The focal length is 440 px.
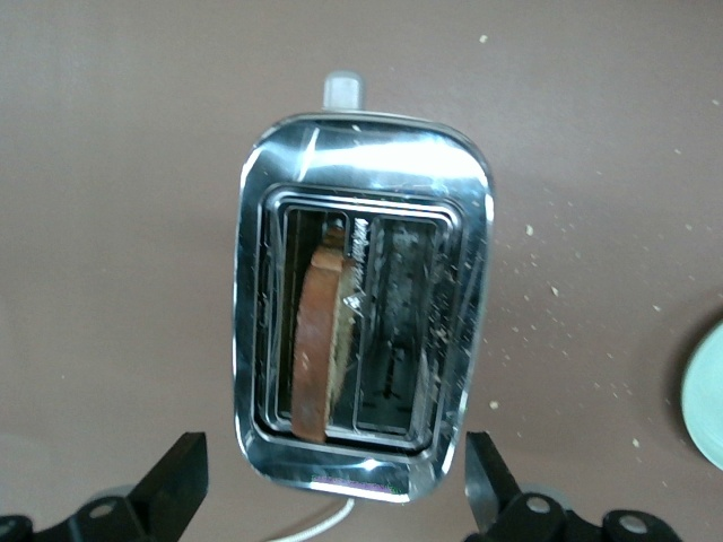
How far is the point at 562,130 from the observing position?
397 millimetres

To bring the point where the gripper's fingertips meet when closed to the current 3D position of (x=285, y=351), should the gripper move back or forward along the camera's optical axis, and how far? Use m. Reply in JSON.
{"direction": "forward", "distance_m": 0.112}

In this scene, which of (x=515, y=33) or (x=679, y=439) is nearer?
(x=515, y=33)

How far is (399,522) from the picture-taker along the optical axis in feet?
1.668

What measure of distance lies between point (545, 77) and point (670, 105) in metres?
0.112

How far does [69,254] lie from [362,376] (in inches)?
15.20

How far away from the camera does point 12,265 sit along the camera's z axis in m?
0.489

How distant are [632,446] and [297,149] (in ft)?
1.489

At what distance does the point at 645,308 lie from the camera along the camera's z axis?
0.422 meters

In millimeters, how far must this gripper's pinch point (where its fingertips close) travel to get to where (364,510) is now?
407

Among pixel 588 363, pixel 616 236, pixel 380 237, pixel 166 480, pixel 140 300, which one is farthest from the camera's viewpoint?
pixel 140 300

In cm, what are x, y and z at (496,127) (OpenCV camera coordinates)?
(12.1, -13.8, 40.3)

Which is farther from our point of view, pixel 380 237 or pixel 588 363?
pixel 588 363

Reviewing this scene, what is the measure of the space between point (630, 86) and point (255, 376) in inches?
15.60

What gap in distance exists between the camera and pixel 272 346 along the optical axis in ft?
0.897

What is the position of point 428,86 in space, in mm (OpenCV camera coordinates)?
(59, -174, 401)

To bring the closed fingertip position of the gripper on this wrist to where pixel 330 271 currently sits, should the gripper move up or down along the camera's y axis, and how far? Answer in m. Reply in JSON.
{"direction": "up", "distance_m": 0.065}

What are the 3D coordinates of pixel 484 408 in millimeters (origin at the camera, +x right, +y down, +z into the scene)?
(126, 140, 463)

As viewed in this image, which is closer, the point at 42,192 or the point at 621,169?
the point at 621,169

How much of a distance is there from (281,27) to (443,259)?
295 mm

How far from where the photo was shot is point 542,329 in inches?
17.22

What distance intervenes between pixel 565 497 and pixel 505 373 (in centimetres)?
16.1

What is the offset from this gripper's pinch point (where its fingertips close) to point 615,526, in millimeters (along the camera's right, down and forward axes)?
(65, -7, -69)

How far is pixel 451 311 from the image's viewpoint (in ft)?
0.844

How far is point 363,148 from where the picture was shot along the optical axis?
0.242 meters

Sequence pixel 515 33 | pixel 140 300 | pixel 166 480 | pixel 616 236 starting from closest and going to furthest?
1. pixel 166 480
2. pixel 515 33
3. pixel 616 236
4. pixel 140 300

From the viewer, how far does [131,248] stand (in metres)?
0.468
